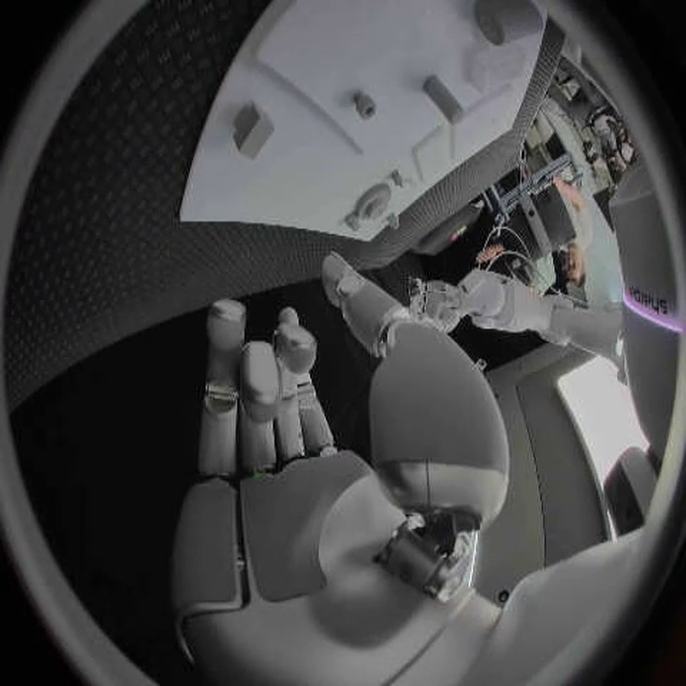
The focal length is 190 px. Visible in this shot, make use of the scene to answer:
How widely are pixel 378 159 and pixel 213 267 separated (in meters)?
0.216

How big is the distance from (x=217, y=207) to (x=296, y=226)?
0.111 m

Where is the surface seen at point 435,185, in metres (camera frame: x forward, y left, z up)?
(0.323, -0.204, 0.262)

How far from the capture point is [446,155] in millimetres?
217

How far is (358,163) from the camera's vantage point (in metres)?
0.176

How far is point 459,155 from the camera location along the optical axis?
0.233m

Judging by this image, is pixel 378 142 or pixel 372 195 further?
pixel 372 195

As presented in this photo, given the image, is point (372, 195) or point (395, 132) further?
point (372, 195)

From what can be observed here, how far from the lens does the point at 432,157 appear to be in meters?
0.208

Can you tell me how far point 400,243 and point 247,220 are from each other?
1.950 feet

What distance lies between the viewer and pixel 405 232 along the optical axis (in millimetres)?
539

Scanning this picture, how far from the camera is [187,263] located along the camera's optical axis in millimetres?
159

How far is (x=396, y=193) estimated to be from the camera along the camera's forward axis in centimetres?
28.1

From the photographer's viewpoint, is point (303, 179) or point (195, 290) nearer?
point (303, 179)

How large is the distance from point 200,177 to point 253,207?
6.2cm

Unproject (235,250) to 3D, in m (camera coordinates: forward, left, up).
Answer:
(0.193, 0.116, 0.083)

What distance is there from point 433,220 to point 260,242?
62.7cm

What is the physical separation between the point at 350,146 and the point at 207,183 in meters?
0.129

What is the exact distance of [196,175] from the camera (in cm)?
9.0

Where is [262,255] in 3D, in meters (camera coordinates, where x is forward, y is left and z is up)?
(0.237, 0.100, 0.093)

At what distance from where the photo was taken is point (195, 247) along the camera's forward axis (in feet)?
0.491

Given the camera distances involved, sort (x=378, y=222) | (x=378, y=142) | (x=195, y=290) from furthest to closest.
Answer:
(x=378, y=222) > (x=195, y=290) > (x=378, y=142)

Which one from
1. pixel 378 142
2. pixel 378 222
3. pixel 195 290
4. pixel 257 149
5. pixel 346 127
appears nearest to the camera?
pixel 257 149
